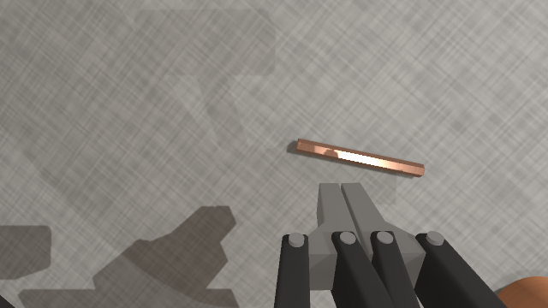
The photo places the point at (x=73, y=222) at a depth of 21.3 cm.
As the crow flies, the point at (x=92, y=288) to the point at (x=73, y=222) is 5.1 cm.
Along the camera's viewing axis, the point at (x=126, y=232) is 21.1 cm out.
The point at (x=249, y=284) appears at a camera distance of 20.7 cm.
The estimated distance from the point at (x=521, y=102) to the point at (x=249, y=284) is 20.9 cm.
The distance from the camera to the point at (x=19, y=273) is 22.1 cm.
Along the camera's viewing axis, the point at (x=521, y=102) is 18.0 cm out.
